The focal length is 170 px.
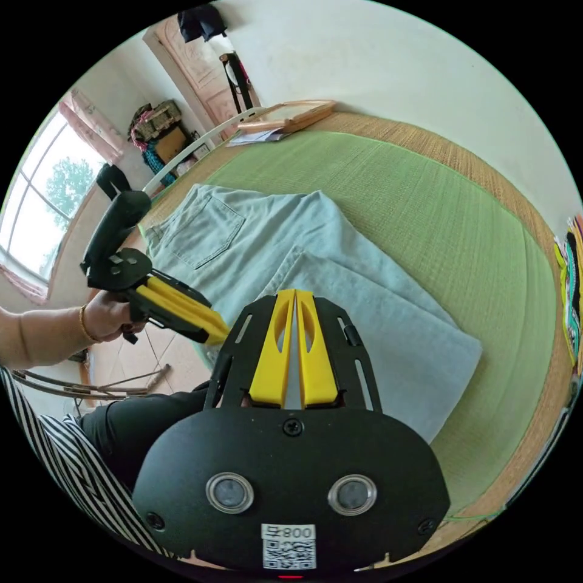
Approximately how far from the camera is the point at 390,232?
320 millimetres

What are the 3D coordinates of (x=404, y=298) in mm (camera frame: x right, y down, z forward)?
(185, 2, 252)

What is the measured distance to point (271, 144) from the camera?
580mm

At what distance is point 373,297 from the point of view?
263 mm

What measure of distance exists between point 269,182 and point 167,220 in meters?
0.407

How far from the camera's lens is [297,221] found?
0.360 m

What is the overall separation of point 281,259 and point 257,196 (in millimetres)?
230

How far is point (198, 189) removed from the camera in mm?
497

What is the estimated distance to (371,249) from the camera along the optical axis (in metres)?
0.293

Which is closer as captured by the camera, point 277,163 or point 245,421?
point 245,421

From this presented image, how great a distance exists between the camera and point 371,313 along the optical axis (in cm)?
25.8

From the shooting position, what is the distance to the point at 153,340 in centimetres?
125.5

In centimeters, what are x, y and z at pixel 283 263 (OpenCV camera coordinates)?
(-2.1, -6.5, 32.8)

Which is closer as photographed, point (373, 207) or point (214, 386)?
point (214, 386)

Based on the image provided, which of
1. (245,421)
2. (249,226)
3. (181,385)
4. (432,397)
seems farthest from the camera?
(181,385)

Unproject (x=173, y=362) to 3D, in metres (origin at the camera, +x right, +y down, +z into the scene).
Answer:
(-0.979, 0.532, 1.131)

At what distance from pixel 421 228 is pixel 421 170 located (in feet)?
0.863

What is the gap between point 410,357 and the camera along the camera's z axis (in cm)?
22.1

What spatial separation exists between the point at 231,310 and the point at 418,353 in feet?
1.124

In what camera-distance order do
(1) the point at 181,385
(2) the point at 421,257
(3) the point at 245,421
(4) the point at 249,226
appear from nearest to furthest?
(3) the point at 245,421 → (2) the point at 421,257 → (4) the point at 249,226 → (1) the point at 181,385

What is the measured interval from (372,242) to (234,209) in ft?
1.235

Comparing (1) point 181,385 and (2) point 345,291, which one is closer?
(2) point 345,291

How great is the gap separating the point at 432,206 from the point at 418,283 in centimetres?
23.5
